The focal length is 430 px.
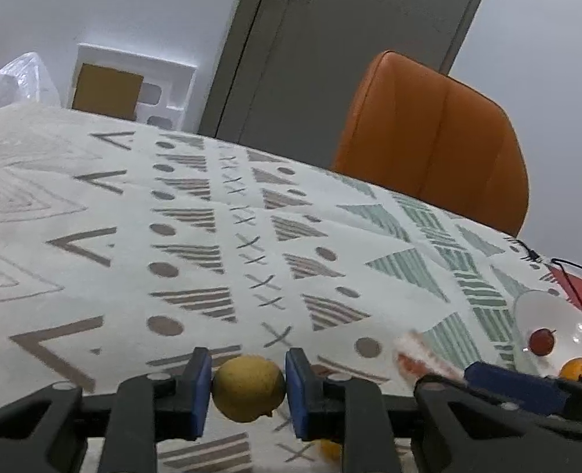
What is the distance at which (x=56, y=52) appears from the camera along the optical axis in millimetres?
1341

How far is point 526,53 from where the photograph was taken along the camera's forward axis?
1.231 metres

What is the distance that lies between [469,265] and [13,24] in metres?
1.665

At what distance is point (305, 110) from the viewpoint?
165.8 centimetres

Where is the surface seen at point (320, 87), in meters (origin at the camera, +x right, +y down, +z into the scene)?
(0.120, -0.576, 1.621)

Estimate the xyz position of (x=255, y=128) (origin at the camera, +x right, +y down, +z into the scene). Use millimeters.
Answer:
(-135, -421, 1666)

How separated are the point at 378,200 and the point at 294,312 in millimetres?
250

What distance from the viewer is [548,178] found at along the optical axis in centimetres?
110.8

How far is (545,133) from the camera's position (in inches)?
44.67

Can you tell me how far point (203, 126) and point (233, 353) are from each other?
1.517 m

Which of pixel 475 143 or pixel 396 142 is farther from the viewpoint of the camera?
pixel 475 143

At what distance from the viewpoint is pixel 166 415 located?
0.091 metres

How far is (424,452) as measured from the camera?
0.271ft

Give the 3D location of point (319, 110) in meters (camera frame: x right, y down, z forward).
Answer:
(0.116, -0.495, 1.669)

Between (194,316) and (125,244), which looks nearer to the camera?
(194,316)

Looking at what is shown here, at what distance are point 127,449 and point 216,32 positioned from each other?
1.595 m

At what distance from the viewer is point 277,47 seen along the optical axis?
1.509 metres

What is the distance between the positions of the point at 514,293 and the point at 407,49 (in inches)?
56.69

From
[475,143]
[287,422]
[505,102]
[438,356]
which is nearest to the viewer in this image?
[287,422]

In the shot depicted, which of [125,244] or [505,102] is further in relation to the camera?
[505,102]

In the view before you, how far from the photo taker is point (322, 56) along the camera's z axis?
5.098 ft

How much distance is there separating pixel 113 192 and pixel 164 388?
239 millimetres

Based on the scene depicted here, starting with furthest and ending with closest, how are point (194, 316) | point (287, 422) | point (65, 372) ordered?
1. point (194, 316)
2. point (287, 422)
3. point (65, 372)
